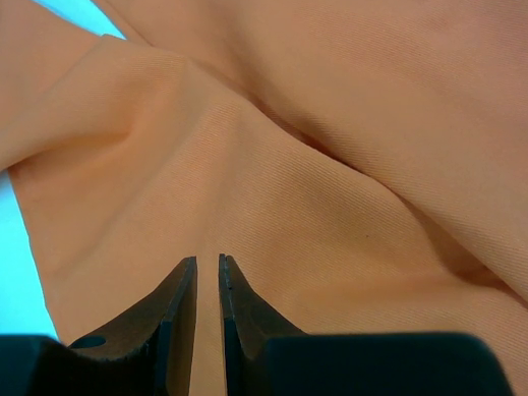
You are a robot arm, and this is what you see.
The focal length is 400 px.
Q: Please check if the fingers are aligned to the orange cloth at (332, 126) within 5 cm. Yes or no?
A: No.
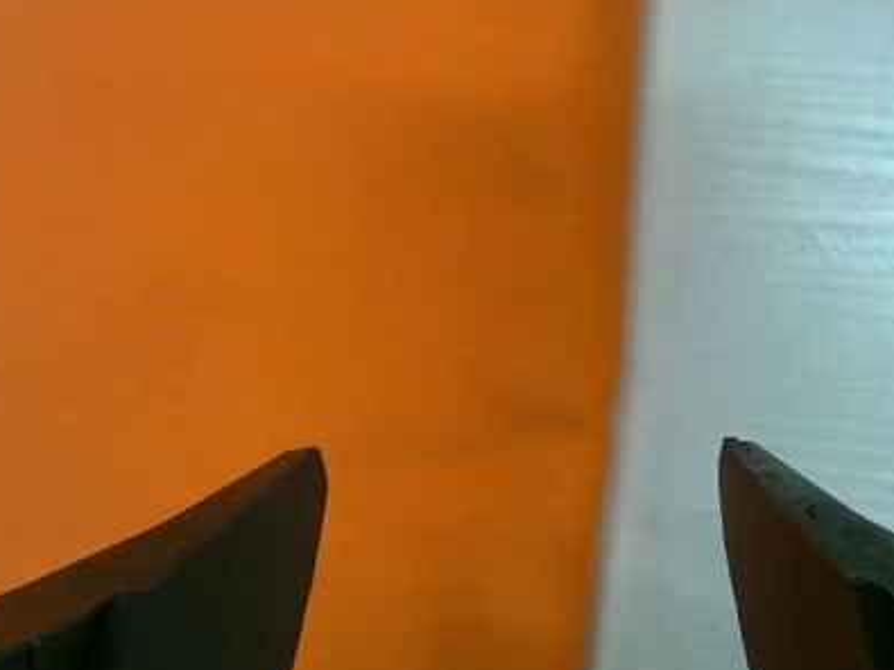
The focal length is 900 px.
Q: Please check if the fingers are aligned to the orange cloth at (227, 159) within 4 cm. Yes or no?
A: No.
